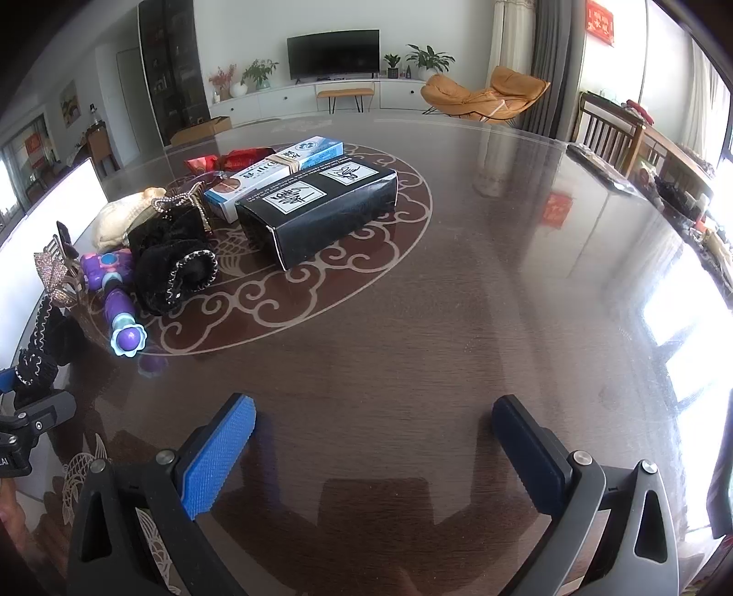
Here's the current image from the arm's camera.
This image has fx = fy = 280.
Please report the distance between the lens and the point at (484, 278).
163 millimetres.
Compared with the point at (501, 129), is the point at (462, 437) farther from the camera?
No.
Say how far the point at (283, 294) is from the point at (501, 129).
523 millimetres.
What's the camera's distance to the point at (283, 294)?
158 millimetres.
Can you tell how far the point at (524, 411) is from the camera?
90 millimetres.
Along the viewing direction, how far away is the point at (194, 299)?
158 millimetres.
